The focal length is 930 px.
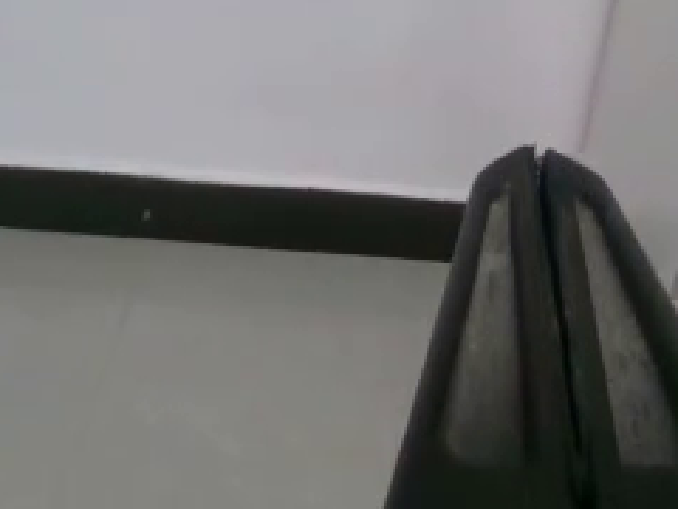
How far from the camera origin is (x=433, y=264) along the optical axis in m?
0.824

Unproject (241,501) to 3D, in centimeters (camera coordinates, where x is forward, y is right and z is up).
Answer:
(67.5, -6.7, -17.5)

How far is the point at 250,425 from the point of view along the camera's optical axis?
2.354ft

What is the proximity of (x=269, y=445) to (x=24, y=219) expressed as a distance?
0.986ft

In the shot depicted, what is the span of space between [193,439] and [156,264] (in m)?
0.177

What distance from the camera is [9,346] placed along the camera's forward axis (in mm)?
762

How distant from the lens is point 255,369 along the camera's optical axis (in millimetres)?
751

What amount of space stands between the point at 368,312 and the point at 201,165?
0.186 metres

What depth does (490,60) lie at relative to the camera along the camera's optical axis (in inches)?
27.50

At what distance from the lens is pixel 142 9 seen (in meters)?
0.699

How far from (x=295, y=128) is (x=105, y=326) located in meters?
0.221

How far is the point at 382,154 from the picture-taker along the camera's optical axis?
76.7cm

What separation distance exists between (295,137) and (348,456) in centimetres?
25.9

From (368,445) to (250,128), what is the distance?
0.270m

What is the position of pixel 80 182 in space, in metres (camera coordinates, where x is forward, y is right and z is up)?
(0.797, -0.212, 0.061)

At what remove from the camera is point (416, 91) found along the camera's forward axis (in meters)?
0.724

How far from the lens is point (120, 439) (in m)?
0.707

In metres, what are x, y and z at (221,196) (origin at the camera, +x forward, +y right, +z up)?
(0.797, -0.097, 0.050)
